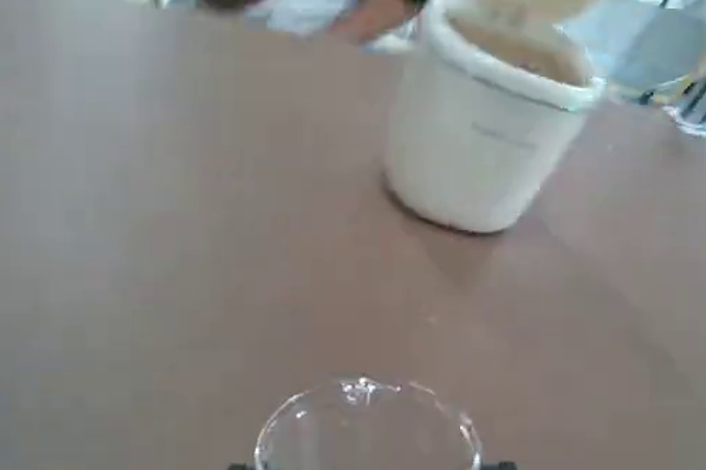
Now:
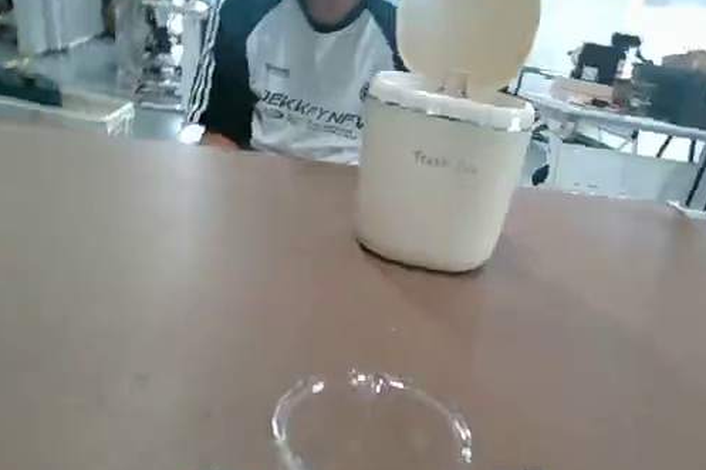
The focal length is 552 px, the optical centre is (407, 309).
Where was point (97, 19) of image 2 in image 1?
out of view
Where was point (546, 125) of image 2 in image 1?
out of view
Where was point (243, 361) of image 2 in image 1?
[315, 377]
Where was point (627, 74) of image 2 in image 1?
out of view
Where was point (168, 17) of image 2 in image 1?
out of view
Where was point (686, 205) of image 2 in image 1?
[686, 114]
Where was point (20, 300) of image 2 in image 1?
[67, 301]
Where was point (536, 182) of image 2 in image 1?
hidden
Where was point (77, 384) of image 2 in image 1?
[168, 422]
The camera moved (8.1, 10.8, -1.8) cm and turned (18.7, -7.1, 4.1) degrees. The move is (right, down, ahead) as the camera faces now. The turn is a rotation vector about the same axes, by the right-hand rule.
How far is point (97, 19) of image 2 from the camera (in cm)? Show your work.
In image 1: out of view, so can't triangulate
Depth ≈ 584.7 cm
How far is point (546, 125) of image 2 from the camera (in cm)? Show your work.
In image 1: out of view, so can't triangulate
Depth ≈ 270.3 cm
